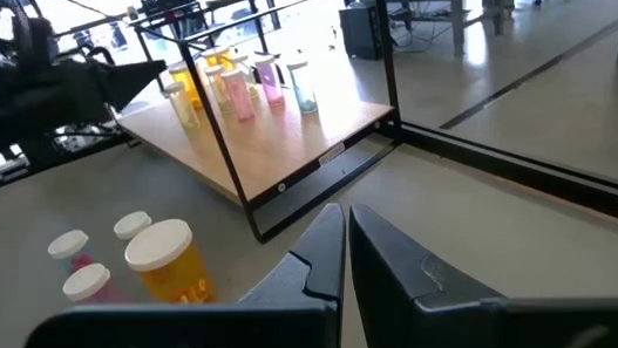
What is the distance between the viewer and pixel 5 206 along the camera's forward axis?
55.3 centimetres

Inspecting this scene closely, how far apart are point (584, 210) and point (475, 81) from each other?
8.150 feet

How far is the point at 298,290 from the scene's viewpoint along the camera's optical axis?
6.2 centimetres

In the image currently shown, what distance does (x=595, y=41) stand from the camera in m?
2.576

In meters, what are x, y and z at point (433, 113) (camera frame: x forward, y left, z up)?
(2.258, -0.746, 0.367)

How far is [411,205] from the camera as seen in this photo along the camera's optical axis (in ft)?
1.117

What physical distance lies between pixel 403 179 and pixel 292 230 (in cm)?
12.0

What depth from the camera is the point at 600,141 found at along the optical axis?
163.7 cm

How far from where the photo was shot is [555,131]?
5.855 feet

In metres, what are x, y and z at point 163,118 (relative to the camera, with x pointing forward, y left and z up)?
(0.577, 0.219, 0.084)

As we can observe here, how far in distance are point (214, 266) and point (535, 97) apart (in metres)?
2.297

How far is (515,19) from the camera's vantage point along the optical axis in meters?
3.417

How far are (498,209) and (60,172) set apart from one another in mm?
633

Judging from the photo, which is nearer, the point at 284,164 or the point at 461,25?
the point at 284,164

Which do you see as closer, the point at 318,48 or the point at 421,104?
the point at 421,104

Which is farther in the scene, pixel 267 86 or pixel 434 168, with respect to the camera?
pixel 267 86

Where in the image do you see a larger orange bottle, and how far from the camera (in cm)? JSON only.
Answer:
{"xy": [169, 261], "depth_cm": 25.5}

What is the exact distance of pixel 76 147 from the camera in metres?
0.652
